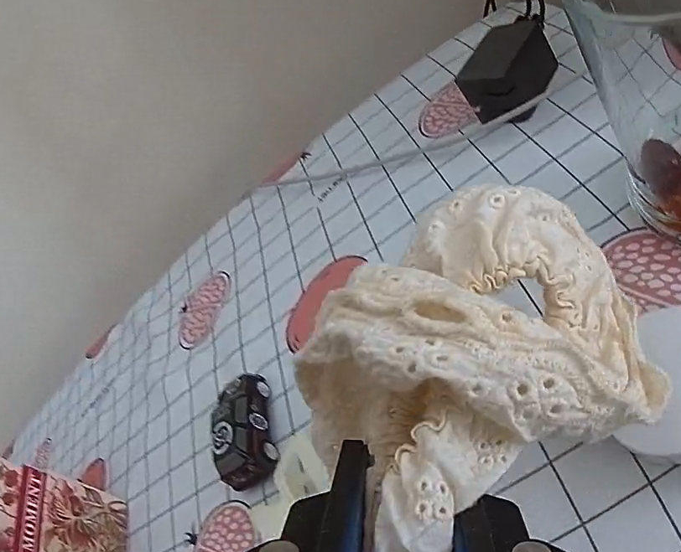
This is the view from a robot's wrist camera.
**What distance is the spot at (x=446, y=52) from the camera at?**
approx. 416 millimeters

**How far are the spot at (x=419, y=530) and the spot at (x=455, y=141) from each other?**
approx. 288 millimeters

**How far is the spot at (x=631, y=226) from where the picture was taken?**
approx. 216 millimeters

